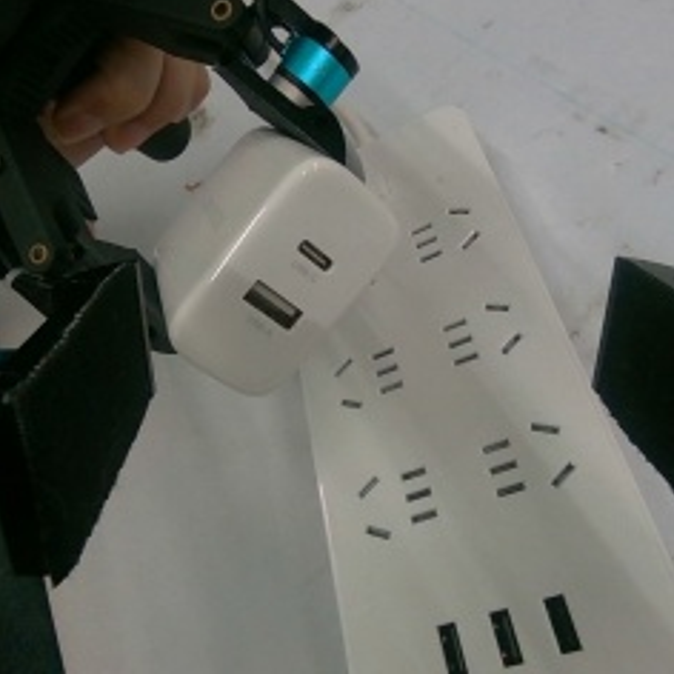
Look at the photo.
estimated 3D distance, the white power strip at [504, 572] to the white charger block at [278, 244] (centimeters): 10
